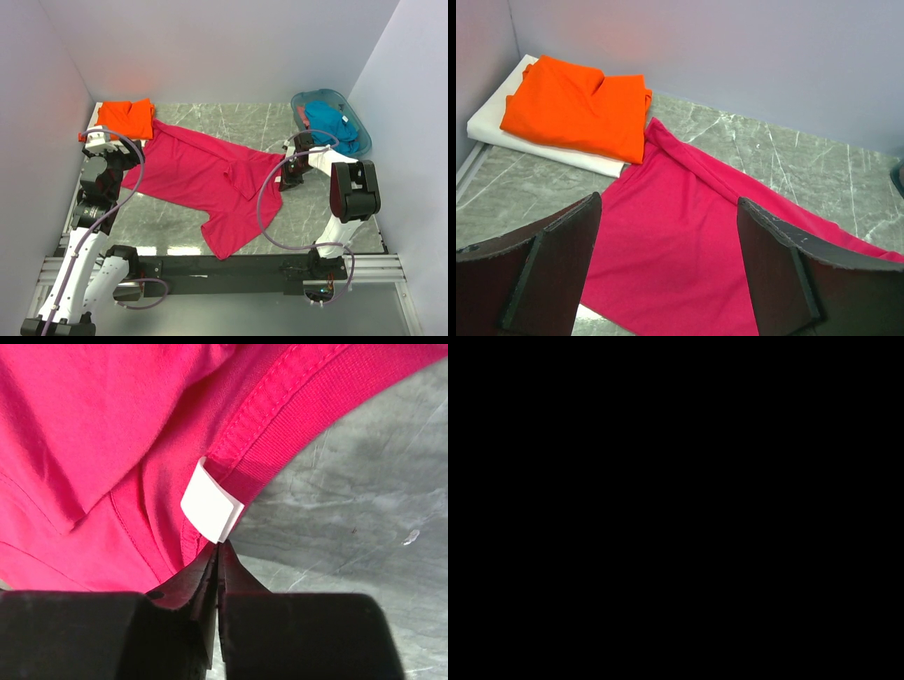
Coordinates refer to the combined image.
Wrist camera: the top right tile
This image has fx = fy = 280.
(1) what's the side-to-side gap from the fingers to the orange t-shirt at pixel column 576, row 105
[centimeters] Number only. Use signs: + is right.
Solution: -18
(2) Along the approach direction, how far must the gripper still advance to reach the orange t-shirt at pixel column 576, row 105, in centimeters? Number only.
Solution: 32
